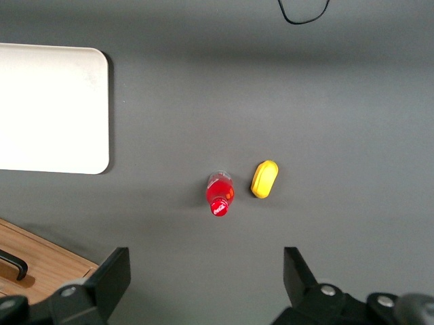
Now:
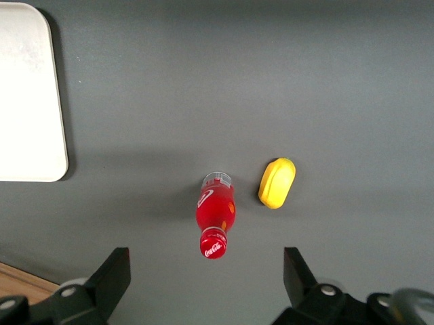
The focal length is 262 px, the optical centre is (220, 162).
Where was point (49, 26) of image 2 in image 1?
[108, 63]
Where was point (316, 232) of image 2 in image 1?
[295, 220]
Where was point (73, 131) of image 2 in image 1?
[115, 136]
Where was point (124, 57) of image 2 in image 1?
[157, 85]
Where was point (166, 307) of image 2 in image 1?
[175, 282]
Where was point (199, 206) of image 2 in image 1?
[208, 188]
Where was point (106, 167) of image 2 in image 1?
[137, 164]
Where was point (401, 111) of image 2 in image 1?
[354, 129]
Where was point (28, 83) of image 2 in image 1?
[87, 101]
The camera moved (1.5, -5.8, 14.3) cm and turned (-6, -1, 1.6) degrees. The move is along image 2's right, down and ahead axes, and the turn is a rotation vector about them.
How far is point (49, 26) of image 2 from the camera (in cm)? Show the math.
Same point in image 1: (108, 63)
Lens distortion: small
Without the rotation = (108, 63) rotated by (6, 1, -1.6) degrees = (105, 34)
Parallax in x = 105 - 49 = 56 px
Pixels from centre = 105 - 220 = -115 px
Depth = (focal length * move right - pixels from centre * move ahead) / parallax = (262 * 1.5 - (-115) * 14.3) / 56 = (393 - (-1644.5)) / 56 = 2037.5 / 56 = 36.4 cm
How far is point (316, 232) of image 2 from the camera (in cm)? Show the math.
Same point in image 1: (295, 220)
Lens distortion: small
Without the rotation = (295, 220) rotated by (6, 1, -1.6) degrees = (300, 190)
Parallax in y = 190 - 232 = -42 px
Pixels from centre = 190 - 162 = 28 px
Depth = (focal length * move down - pixels from centre * move ahead) / parallax = (262 * (-5.8) - 28 * 14.3) / (-42) = (-1519.6 - 400.4) / (-42) = -1920 / (-42) = 45.7 cm
